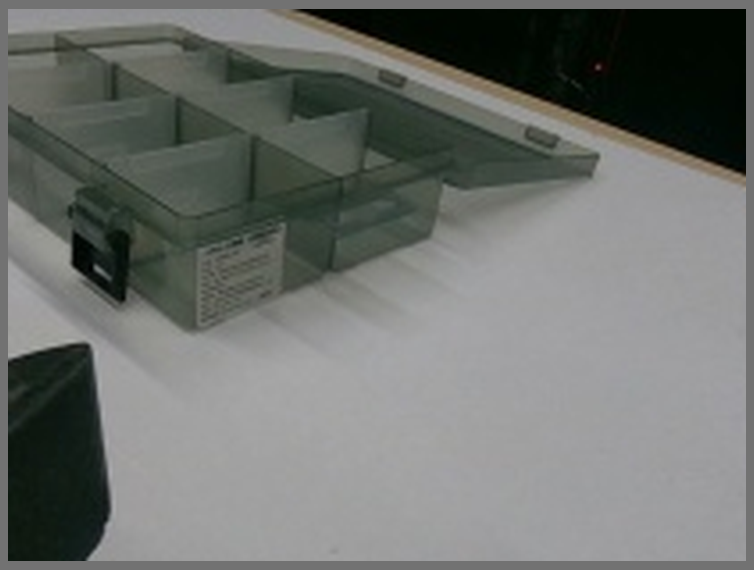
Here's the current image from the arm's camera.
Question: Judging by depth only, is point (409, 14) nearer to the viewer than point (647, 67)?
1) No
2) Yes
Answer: 2)

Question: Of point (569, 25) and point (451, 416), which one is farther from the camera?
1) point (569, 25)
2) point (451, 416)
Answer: 1)

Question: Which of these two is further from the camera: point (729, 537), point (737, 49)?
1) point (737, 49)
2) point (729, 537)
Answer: 1)

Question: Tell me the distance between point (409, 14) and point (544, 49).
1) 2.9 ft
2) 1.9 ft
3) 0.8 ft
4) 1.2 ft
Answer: 2)

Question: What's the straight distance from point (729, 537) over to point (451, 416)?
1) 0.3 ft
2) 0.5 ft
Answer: 1)

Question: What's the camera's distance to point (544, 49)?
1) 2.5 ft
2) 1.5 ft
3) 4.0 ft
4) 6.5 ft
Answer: 4)

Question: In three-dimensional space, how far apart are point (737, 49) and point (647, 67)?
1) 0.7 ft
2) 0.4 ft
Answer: 1)

